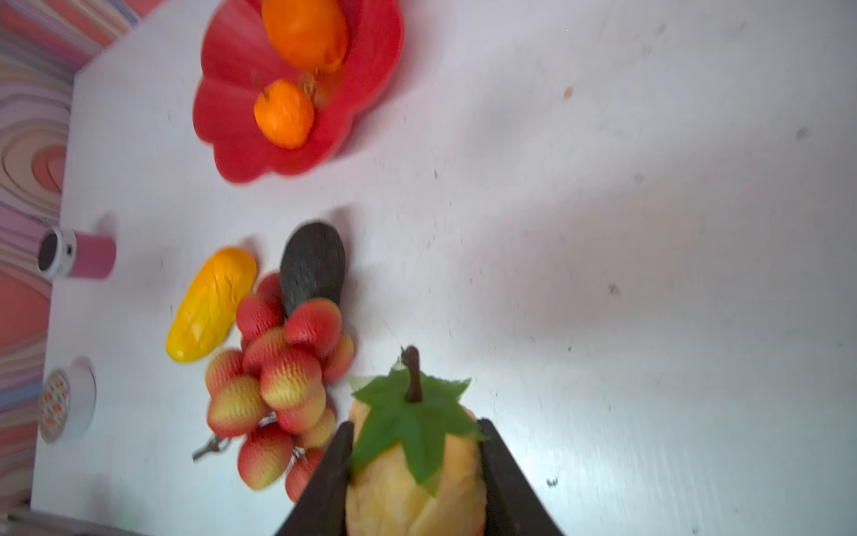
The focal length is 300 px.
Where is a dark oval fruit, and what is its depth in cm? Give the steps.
Position in the image: (314, 255)
Opposite edges: (280, 271), (345, 264)
Apparent size = sqrt((345 - 280)^2 + (271 - 264)^2) = 65 px
Physical size: about 5.2 cm
Depth = focal length * physical size / apparent size = 300 * 5.2 / 65 = 24.0 cm
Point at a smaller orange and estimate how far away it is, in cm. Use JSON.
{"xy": [284, 112], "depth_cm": 28.4}
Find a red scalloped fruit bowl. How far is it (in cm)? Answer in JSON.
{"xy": [239, 54], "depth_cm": 33.9}
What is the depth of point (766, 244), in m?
0.171
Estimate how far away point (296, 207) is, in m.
0.315
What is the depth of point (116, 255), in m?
0.441
